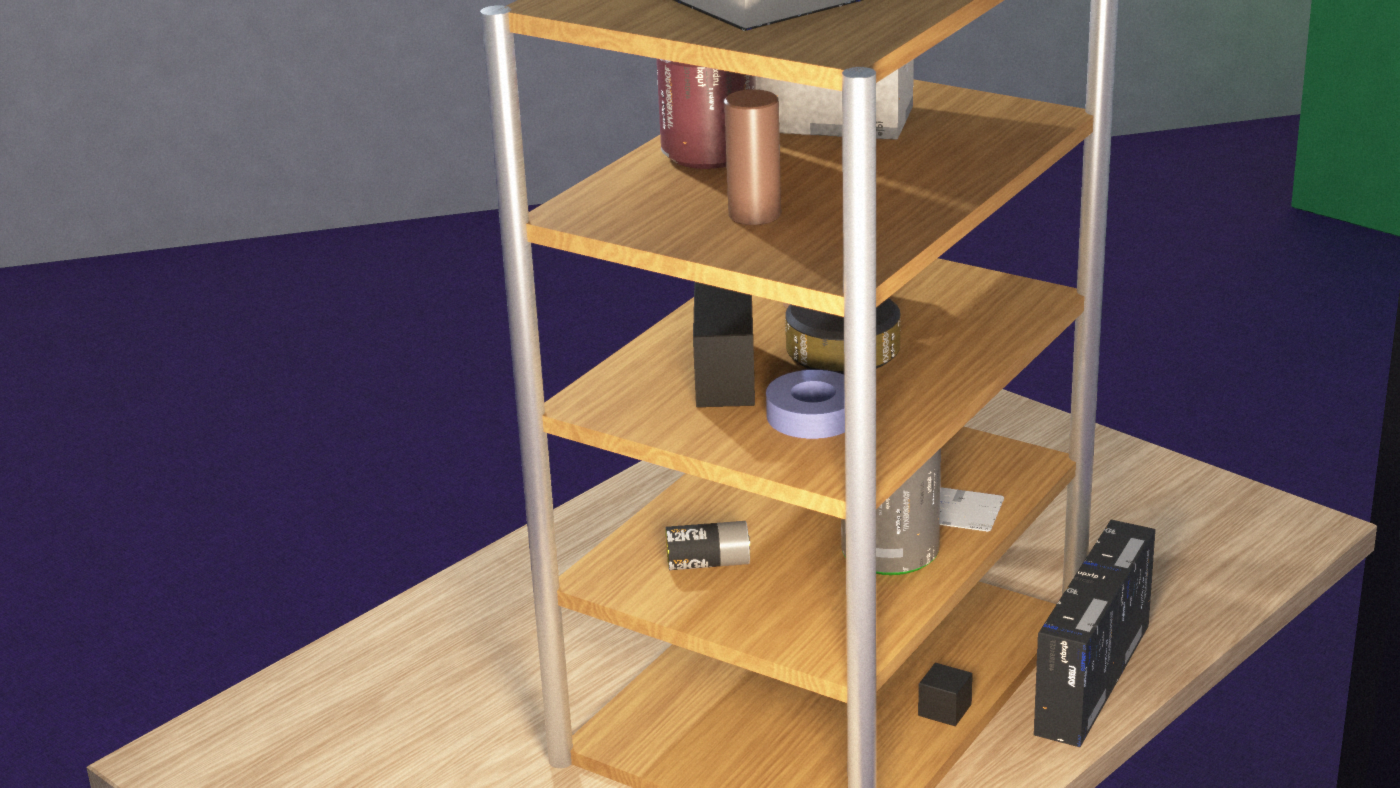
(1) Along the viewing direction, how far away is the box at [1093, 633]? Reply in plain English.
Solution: Somewhere near 5.4ft.
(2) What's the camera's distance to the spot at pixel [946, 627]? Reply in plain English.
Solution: Looks like 5.9ft.
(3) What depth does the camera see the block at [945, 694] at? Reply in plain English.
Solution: I'd estimate 5.5ft.
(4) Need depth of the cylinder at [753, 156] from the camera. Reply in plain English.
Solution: That's 4.6ft.
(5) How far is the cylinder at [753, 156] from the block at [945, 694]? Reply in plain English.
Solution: That's roughly 1.6ft.
